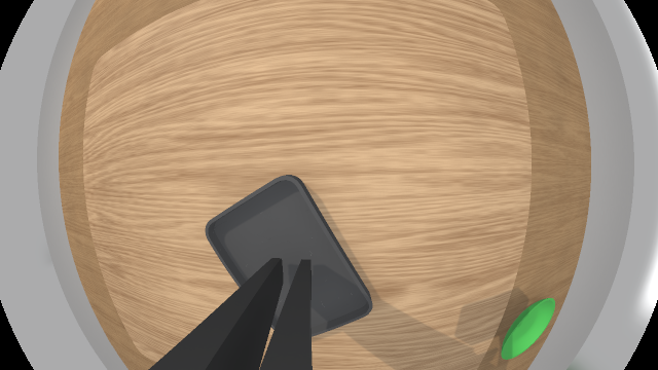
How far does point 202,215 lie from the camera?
0.133 metres

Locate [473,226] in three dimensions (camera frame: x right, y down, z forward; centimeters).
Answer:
(10.2, 2.9, 12.8)

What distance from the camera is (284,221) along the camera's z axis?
12.8cm

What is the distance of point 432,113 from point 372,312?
143 millimetres

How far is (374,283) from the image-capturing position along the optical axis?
0.439ft

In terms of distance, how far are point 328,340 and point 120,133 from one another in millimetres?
257

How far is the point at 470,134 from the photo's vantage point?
12.2cm

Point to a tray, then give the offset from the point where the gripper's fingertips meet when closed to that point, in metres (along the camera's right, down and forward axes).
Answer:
(290,239), offset (-0.001, -0.018, 0.005)

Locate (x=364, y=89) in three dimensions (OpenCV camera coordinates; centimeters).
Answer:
(2.2, -5.8, 12.2)

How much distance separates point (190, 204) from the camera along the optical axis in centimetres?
13.3

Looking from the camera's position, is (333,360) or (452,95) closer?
(452,95)

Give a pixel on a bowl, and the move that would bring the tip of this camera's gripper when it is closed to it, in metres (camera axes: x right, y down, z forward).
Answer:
(525,328), offset (0.247, 0.111, 0.009)

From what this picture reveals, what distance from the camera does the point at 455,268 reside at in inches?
5.17

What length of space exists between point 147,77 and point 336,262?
0.216 meters

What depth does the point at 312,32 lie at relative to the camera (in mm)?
119

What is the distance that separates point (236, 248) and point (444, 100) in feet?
0.554

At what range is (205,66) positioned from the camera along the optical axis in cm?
12.3

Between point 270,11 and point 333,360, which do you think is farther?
point 333,360
